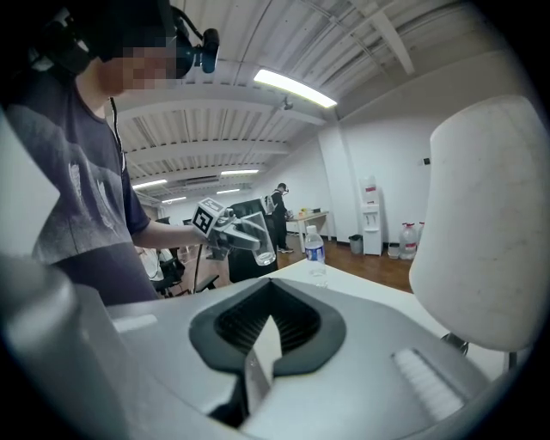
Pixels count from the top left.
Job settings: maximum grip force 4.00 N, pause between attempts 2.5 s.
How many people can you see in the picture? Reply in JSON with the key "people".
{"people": 2}
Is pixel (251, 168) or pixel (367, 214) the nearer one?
pixel (367, 214)
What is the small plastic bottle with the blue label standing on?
The bottle is standing on a white table.
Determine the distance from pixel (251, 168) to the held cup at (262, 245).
5.01 m
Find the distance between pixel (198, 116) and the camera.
1.88 m
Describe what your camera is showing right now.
A fisheye view of a bright indoor workspace shows a person in a headset and dark T-shirt using a gripper with a marker cube to hold a clear container near a white table, with another person standing in the background.
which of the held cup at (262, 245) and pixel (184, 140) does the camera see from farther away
pixel (184, 140)
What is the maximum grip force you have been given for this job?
4.00 N
